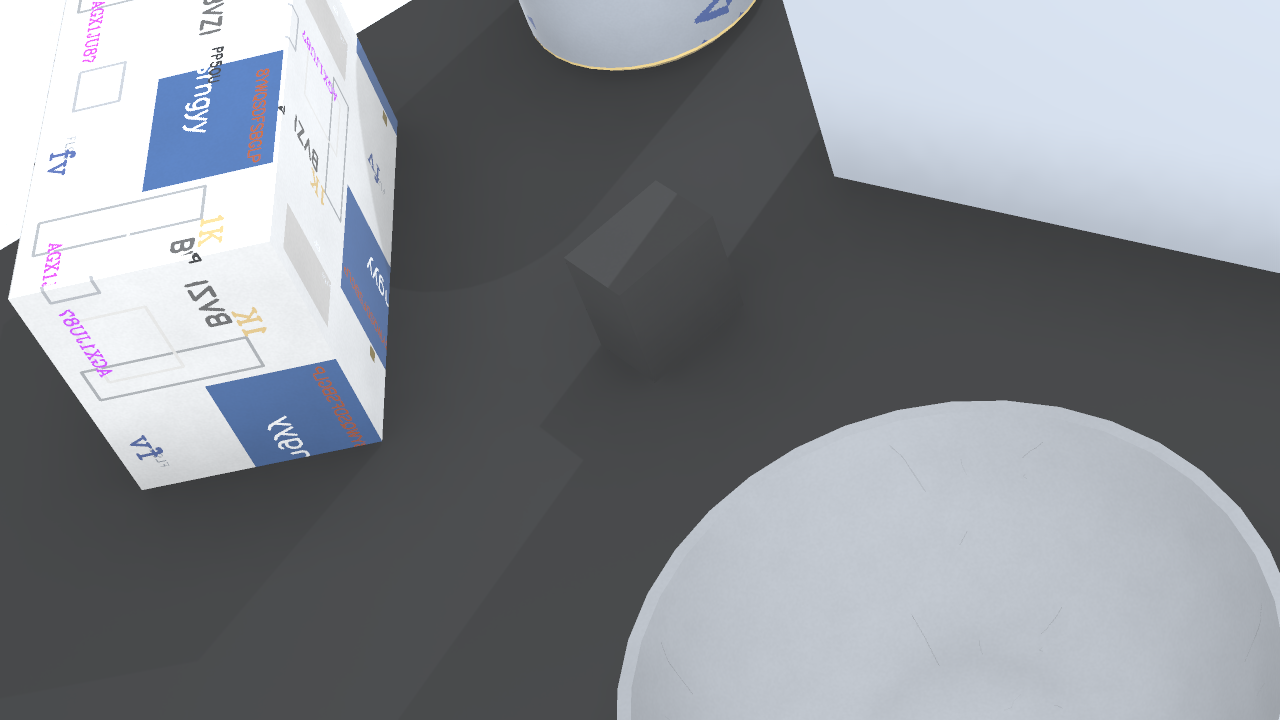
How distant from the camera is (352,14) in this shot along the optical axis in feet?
5.983

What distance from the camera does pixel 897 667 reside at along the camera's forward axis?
522 millimetres

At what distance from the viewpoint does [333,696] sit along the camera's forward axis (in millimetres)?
563

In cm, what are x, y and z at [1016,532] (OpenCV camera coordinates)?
(8.3, 3.8, 52.0)

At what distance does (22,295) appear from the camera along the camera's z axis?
0.566 metres

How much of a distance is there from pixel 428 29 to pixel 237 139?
0.147 meters

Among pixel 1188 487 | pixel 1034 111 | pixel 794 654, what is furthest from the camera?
pixel 1034 111

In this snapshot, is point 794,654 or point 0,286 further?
point 0,286

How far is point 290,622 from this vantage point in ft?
1.908

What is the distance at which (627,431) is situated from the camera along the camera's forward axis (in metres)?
0.592

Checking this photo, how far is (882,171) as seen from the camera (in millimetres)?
618

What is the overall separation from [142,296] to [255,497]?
2.75 inches

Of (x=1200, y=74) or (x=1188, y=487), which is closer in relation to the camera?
(x=1188, y=487)

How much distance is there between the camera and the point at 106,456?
63.5 centimetres

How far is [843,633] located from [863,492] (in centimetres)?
3.2

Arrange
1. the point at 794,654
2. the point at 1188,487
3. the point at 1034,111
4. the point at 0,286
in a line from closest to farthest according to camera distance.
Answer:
1. the point at 1188,487
2. the point at 794,654
3. the point at 1034,111
4. the point at 0,286

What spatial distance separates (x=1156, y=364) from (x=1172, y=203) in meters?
0.040

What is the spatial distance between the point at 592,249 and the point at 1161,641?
174 mm

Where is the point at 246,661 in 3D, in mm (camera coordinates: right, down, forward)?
(-96, 73, 577)

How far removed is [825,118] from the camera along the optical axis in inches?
24.11

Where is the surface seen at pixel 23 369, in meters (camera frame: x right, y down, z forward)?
(-0.173, 0.003, 0.666)

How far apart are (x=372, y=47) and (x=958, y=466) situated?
0.901 ft

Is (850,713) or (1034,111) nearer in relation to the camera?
(850,713)
